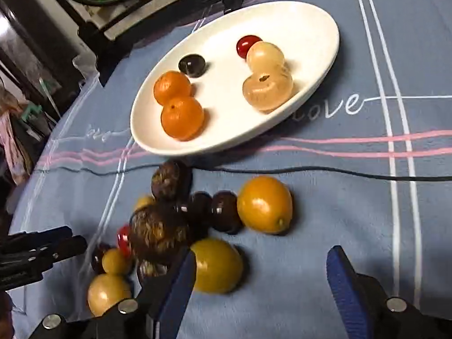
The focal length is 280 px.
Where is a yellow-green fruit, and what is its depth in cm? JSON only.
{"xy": [217, 265], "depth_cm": 16.6}
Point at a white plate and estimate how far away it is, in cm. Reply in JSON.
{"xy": [302, 25], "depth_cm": 28.2}
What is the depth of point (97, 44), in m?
0.499
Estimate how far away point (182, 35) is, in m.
0.459
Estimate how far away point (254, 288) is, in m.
0.175
